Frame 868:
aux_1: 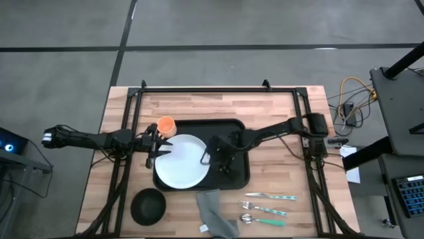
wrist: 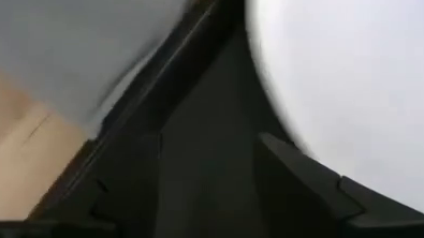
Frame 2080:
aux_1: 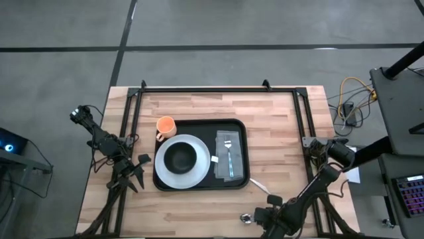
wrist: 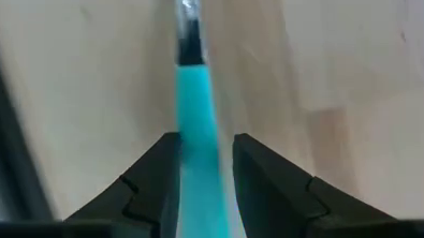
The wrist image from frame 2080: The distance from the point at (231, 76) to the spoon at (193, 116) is 2.3 centimeters.
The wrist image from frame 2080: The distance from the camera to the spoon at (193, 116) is 11.2 centimeters.
